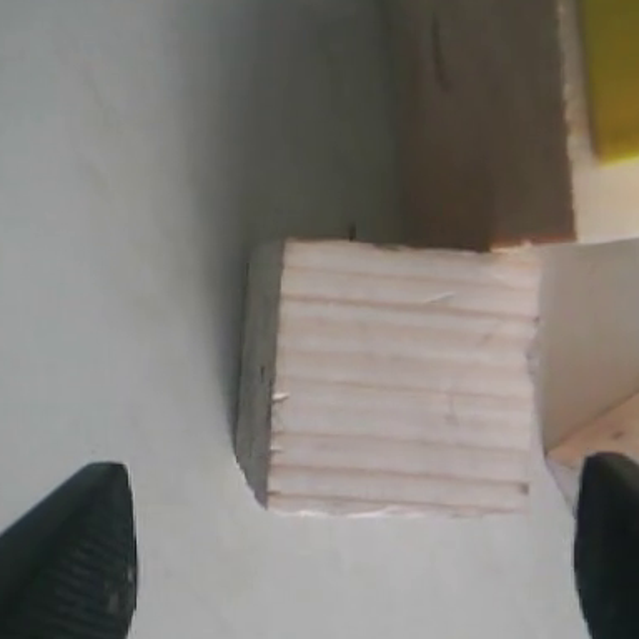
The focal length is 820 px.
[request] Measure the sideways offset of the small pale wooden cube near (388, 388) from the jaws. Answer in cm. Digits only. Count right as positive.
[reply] 0.6
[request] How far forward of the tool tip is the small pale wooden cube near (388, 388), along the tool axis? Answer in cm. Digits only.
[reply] 3.2
